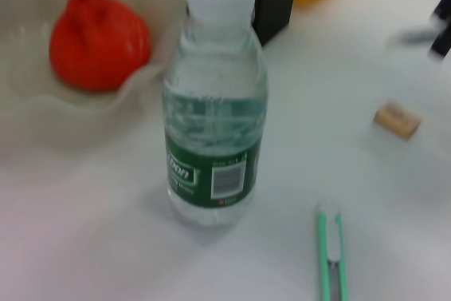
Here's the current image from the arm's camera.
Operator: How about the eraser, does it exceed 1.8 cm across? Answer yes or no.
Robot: Yes
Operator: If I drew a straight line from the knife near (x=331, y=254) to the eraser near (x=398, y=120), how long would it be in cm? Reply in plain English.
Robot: About 13.7 cm, straight-line.
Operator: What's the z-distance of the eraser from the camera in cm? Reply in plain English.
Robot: 39.7 cm or so.
